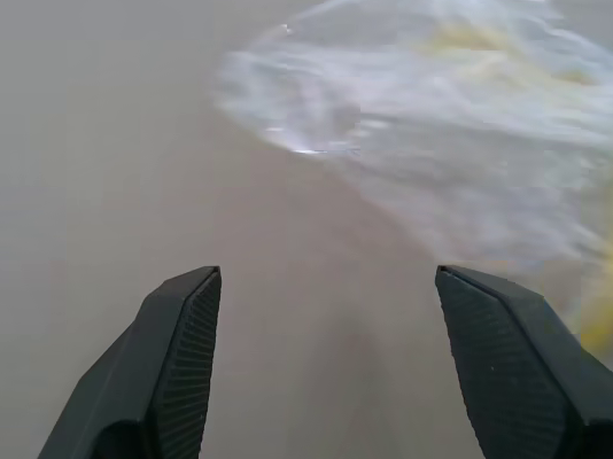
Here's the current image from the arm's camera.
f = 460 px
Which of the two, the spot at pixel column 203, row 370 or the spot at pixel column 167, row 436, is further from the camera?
the spot at pixel column 203, row 370

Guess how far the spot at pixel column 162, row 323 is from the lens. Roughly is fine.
7cm

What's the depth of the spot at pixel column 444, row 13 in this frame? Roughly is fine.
24cm

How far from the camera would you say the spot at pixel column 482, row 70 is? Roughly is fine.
22cm

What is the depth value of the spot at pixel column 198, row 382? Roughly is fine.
8cm

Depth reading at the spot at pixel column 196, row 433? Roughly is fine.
7cm

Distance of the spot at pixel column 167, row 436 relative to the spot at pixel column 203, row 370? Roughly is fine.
2cm

